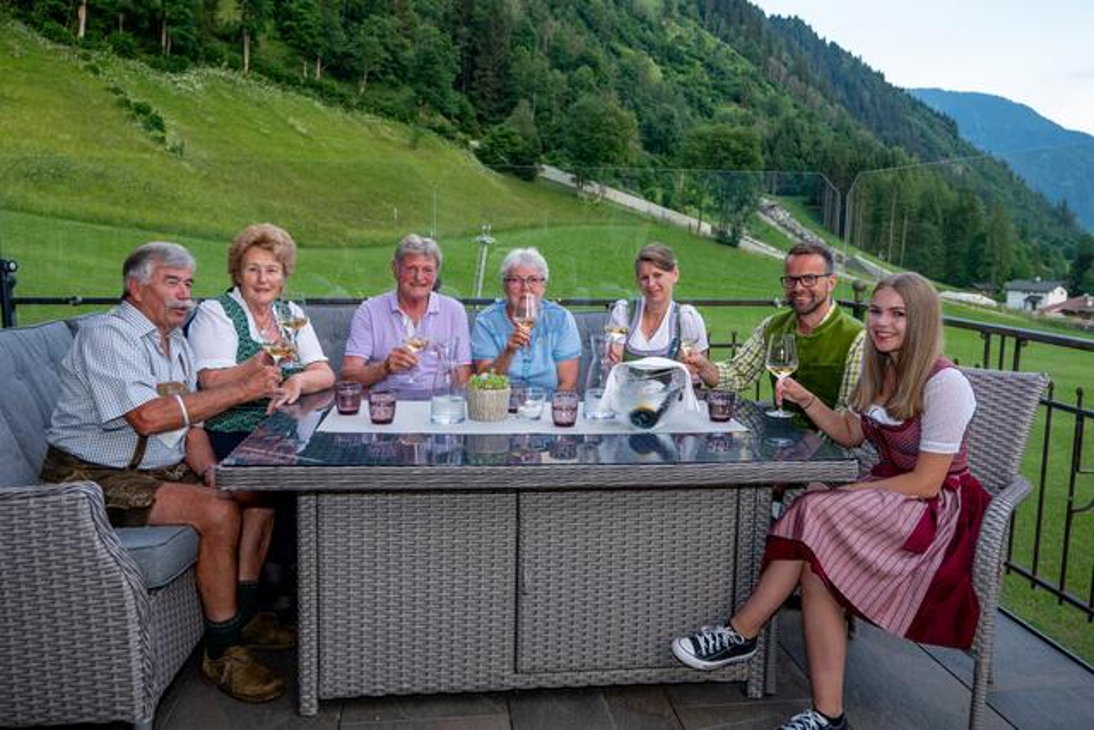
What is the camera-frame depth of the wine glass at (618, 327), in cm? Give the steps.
Opposite edges: (621, 299), (613, 364)
Physical size parallel to the image plane: about 20.5 cm
Size in the image = sqrt((621 - 613)^2 + (364 - 299)^2) = 65 px
Focal length: about 820 px
Depth = focal length * physical size / size in the image = 820 * 20.5 / 65 = 258.6 cm
